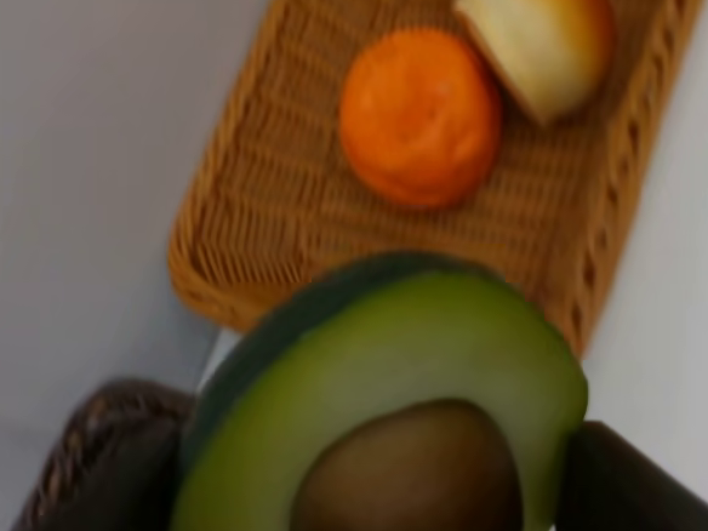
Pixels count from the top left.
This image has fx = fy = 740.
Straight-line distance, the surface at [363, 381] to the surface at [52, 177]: two hundred fifty-seven millimetres.
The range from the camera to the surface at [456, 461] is ninety-one millimetres.
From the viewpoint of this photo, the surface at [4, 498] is three hundred twenty-nine millimetres away.
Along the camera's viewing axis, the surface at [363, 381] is eighty-seven millimetres out.
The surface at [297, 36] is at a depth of three hundred sixty-six millimetres.
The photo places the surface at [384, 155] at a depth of three hundred sixteen millimetres.
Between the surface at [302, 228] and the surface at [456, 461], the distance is two hundred ninety-two millimetres.
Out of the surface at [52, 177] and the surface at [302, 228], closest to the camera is the surface at [52, 177].
